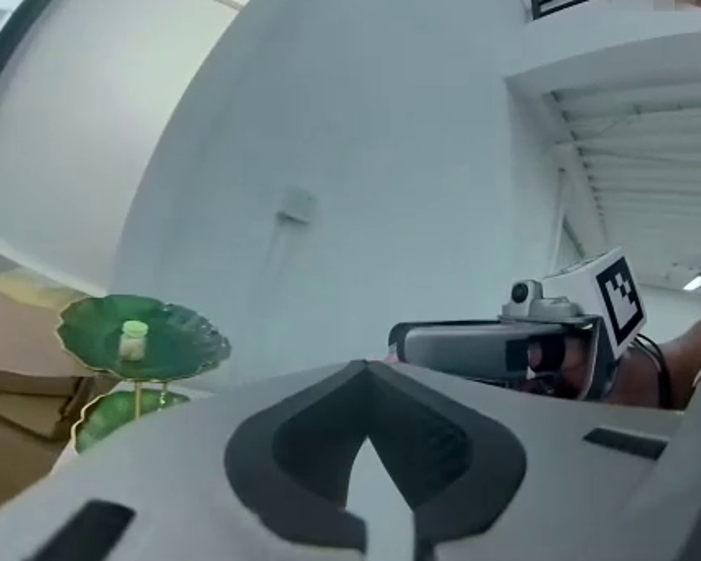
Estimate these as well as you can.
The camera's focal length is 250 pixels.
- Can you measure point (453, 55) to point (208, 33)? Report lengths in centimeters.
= 103.5
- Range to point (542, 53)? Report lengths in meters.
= 0.759
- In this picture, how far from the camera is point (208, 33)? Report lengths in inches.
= 23.2
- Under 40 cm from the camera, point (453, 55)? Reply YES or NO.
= NO
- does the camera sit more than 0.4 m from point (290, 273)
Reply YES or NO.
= YES
